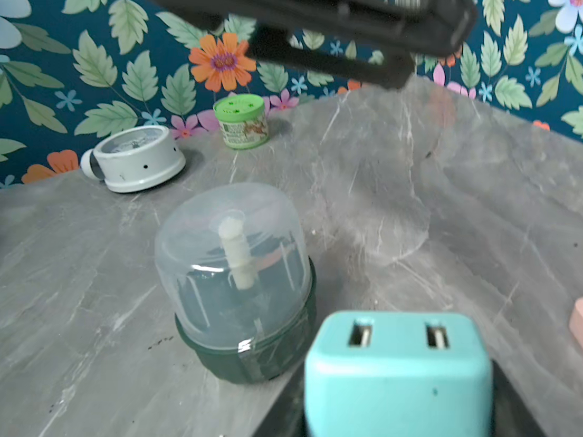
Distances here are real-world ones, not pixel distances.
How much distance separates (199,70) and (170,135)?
0.18 meters

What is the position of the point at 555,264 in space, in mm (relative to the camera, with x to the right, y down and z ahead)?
(245, 43, 287)

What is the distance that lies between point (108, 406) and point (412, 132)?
1.456 feet

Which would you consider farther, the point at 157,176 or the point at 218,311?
the point at 157,176

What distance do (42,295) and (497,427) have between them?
1.312 ft

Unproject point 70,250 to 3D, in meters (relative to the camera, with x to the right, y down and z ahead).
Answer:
(-0.206, 0.025, 0.427)

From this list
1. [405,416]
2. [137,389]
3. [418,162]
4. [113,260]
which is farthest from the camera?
[418,162]

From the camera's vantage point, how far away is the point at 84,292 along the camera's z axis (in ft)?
1.24

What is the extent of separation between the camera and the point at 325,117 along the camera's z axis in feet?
1.94

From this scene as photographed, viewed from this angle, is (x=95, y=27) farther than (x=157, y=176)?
Yes

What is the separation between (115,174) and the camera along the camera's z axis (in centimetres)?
47.9

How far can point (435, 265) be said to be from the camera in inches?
12.49

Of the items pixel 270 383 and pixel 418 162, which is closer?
pixel 270 383

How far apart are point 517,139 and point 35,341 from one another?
566 millimetres

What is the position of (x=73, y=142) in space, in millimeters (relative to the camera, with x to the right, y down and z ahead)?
(-305, -110, 617)

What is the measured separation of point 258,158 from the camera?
1.698ft

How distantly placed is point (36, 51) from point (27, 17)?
0.129ft

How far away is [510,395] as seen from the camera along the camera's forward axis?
7.4 centimetres

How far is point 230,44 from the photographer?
2.012ft

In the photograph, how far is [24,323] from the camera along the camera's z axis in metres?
0.36

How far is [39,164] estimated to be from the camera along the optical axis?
0.62 metres

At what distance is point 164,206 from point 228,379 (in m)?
0.24

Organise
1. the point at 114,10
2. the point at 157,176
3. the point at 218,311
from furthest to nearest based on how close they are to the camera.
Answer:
the point at 114,10 > the point at 157,176 > the point at 218,311
